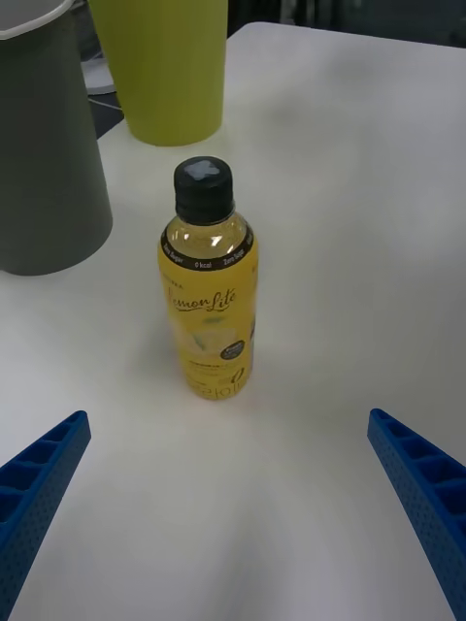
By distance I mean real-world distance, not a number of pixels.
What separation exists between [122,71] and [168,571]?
584 millimetres

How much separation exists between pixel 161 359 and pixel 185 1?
422 mm

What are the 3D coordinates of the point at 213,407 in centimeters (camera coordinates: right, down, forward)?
(-1.6, 8.3, 33.5)

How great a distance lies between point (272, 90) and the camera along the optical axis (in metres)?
0.711

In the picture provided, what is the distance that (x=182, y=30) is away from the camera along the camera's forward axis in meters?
0.470

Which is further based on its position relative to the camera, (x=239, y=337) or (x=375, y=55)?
(x=375, y=55)

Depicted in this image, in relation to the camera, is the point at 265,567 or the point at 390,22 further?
the point at 390,22

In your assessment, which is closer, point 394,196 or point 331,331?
point 331,331

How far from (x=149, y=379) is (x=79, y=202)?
8.03 inches

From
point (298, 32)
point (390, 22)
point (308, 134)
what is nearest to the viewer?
point (308, 134)

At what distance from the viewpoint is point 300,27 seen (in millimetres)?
917

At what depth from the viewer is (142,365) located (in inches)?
14.24

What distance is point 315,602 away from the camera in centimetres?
25.1

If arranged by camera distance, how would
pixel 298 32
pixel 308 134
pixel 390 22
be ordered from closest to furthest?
pixel 308 134 → pixel 298 32 → pixel 390 22

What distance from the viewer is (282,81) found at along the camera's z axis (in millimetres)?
737

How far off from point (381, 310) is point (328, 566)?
0.240 m

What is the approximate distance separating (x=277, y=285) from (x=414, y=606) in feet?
0.947

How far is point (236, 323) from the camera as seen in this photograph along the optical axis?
253 mm

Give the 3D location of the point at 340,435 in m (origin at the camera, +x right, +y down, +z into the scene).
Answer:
(0.091, 0.103, 0.318)

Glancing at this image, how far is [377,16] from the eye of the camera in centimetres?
303.3

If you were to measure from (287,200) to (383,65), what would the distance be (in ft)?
1.654

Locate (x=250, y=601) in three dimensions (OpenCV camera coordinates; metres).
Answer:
(0.013, 0.193, 0.252)

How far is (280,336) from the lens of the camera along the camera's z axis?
0.379 meters
